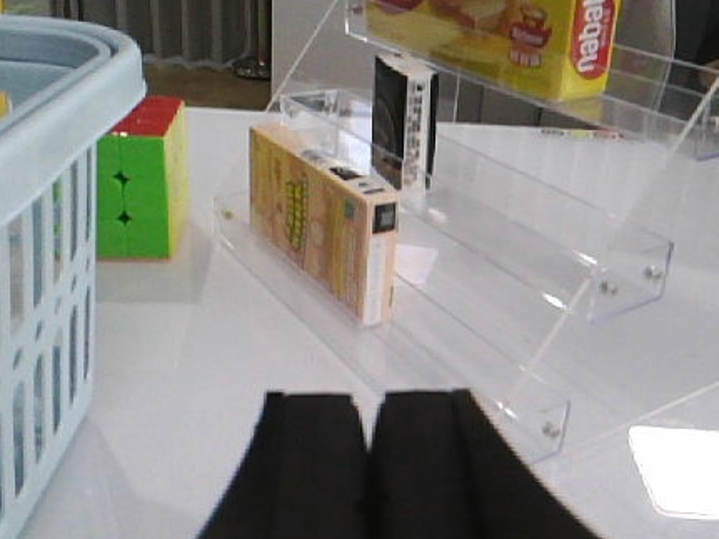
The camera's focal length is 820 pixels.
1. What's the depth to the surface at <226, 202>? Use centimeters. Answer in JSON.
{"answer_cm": 63.9}
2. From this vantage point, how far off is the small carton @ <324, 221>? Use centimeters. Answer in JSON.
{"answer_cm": 50.6}
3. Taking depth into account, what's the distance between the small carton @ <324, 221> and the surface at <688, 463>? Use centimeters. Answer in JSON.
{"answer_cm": 24.0}
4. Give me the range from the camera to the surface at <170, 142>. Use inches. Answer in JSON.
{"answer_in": 21.7}
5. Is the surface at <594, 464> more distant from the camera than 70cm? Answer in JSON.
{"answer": false}
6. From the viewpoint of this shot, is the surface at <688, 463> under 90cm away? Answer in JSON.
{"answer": true}
